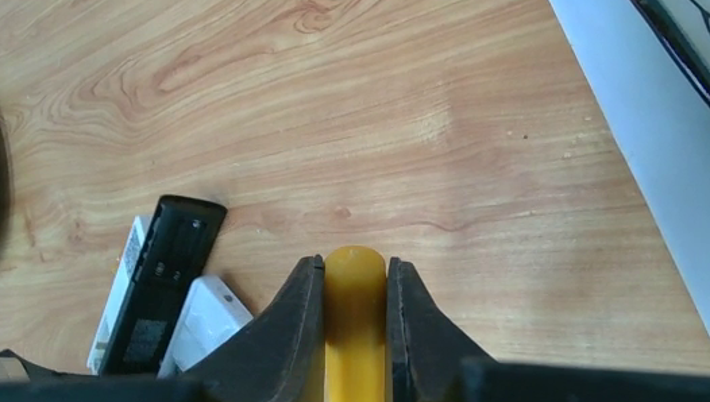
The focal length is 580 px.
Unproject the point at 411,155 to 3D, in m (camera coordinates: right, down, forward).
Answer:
(0.025, -0.020, 0.260)

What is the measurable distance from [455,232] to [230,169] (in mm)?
148

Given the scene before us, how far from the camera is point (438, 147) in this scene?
0.823ft

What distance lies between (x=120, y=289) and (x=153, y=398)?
0.346 meters

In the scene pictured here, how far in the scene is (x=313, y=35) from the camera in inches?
11.32

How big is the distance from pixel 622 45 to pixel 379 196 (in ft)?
0.399

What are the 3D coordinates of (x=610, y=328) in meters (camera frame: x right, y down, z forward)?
(0.095, 0.047, 0.213)

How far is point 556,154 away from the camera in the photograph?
0.219 m

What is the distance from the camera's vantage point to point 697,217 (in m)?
0.189

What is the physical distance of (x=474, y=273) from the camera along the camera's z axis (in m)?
0.246

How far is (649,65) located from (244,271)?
0.235 m

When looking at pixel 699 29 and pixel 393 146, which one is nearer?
pixel 699 29

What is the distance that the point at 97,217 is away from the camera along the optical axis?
0.437 metres

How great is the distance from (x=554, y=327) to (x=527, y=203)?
5.0 cm

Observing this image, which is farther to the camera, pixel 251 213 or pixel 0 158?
pixel 0 158

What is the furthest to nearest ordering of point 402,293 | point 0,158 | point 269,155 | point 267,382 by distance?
1. point 0,158
2. point 269,155
3. point 402,293
4. point 267,382

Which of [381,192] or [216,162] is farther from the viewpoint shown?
[216,162]

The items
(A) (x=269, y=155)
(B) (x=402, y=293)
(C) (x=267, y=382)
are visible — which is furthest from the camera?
(A) (x=269, y=155)

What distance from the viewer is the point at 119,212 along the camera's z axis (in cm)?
41.8

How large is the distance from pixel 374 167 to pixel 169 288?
0.162 meters

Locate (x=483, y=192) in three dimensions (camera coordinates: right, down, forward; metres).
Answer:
(0.053, -0.004, 0.240)

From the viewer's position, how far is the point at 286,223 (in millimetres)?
312

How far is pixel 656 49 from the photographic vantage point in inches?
7.42
